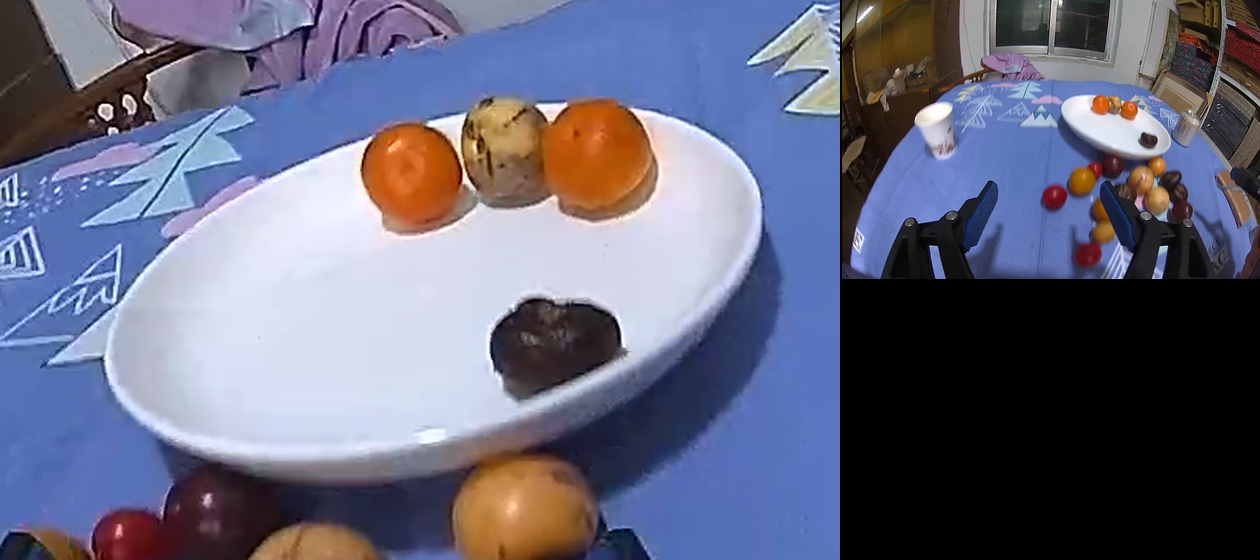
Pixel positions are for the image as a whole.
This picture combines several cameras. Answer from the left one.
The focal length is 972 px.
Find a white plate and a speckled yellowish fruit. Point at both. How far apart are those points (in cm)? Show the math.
White plate: at (259, 331), depth ≈ 41.2 cm
Speckled yellowish fruit: at (502, 147), depth ≈ 41.8 cm
Offset in the image plane ≈ 13.3 cm
Depth offset = 41.8 − 41.2 = 0.6 cm
Total distance = √(offset in the image plane² + depth offset²) = √(13.3² + 0.6²) = 13.3 cm
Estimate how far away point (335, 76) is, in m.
0.67
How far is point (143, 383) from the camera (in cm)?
35.6
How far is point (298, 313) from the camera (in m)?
0.41
